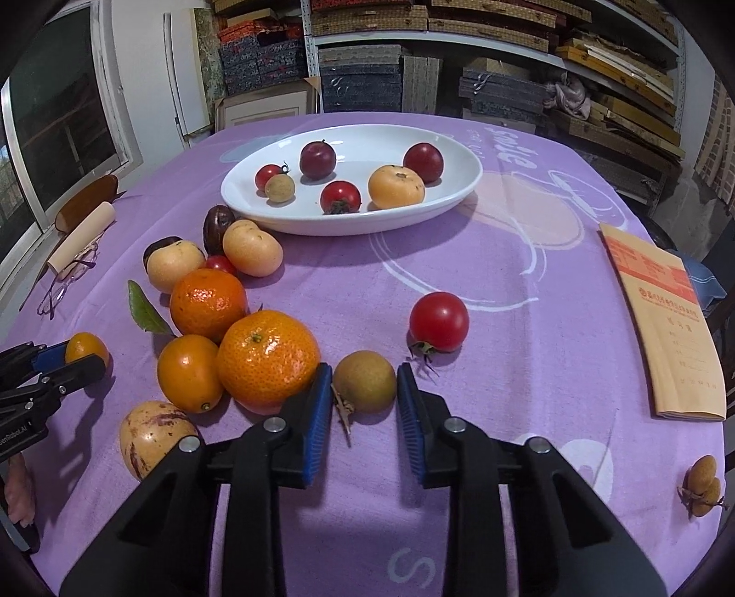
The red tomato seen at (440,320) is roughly 29 mm across.
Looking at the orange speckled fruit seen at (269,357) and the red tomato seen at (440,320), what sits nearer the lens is the orange speckled fruit.
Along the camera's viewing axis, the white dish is 328 mm out.
